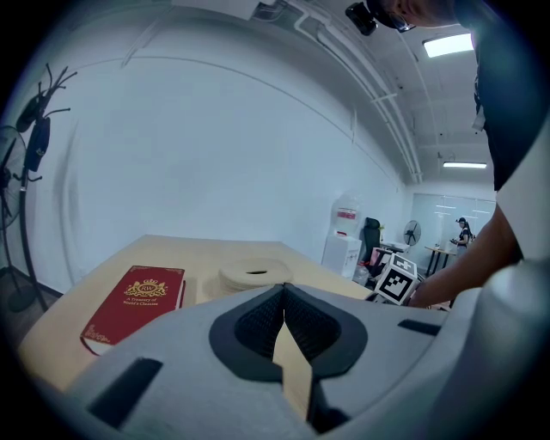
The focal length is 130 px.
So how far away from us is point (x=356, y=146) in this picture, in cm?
149.4
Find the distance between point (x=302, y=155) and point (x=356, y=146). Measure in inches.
41.1
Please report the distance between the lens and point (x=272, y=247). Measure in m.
0.869
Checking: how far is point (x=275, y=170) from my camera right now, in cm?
98.5
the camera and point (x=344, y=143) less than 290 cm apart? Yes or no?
yes
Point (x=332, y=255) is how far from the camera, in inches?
50.4
